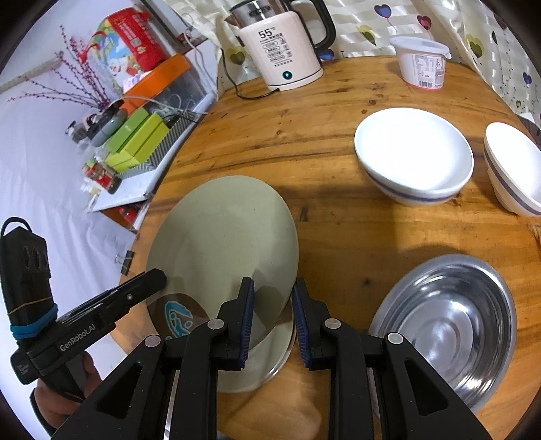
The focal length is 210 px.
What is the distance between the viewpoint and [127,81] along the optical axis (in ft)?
1.416

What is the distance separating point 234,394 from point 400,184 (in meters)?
0.235

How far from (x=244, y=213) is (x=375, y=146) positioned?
0.126 m

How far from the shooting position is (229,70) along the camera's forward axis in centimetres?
52.5

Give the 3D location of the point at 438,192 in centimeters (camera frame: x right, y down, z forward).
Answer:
(11.7, -2.7, 10.9)

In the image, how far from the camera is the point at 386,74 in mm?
291

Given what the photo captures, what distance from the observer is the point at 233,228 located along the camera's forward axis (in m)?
0.159

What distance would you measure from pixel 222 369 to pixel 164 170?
0.549 metres

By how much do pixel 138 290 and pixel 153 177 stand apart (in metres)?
0.425

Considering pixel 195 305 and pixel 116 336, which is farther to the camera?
pixel 116 336

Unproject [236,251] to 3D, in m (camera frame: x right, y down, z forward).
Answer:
(-0.025, 0.016, 0.151)

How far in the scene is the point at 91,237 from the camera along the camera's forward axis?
80.5cm

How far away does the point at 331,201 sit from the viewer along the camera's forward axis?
0.213 m

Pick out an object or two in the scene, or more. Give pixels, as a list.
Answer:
- steel bowl (449, 325)

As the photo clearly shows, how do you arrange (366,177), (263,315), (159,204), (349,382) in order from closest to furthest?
1. (349,382)
2. (263,315)
3. (366,177)
4. (159,204)

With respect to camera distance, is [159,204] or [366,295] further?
[159,204]

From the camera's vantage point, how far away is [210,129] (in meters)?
0.433

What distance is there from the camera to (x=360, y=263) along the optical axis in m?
0.171
